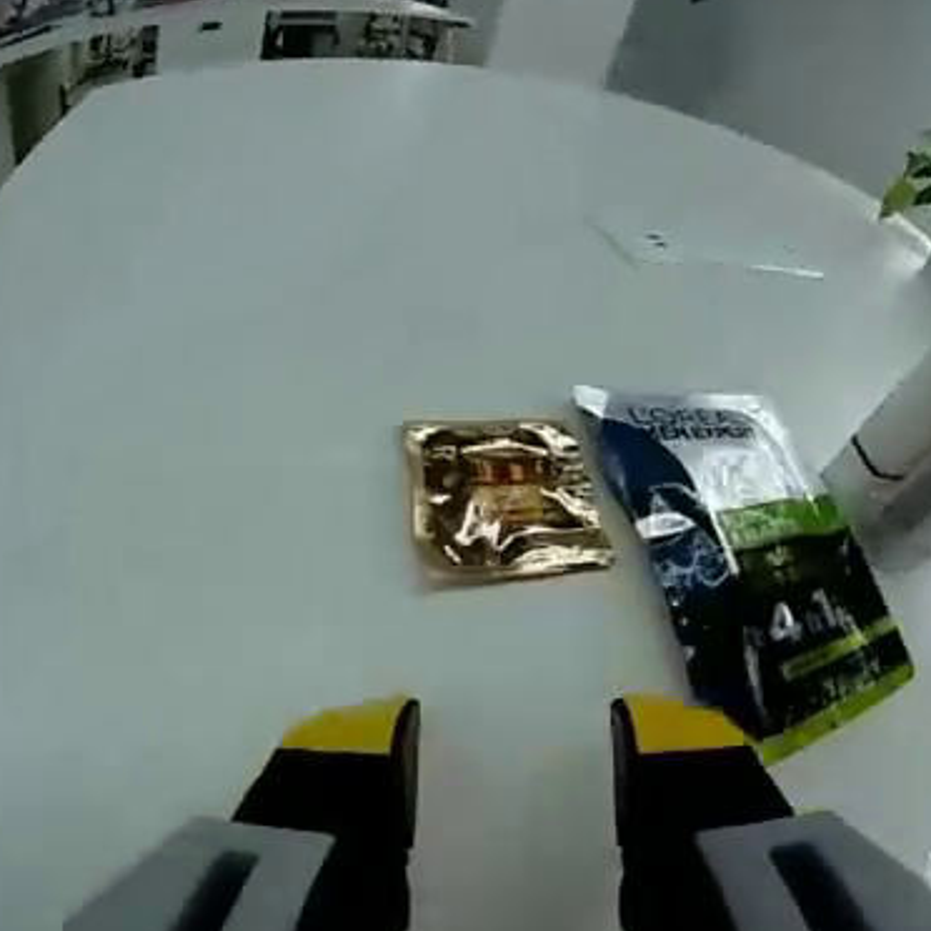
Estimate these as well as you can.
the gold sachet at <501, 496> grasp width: 6.1 centimeters.
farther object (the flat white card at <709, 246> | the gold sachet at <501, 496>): The flat white card.
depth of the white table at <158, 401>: 15.5 centimeters.
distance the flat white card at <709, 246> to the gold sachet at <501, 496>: 31.0 centimeters.
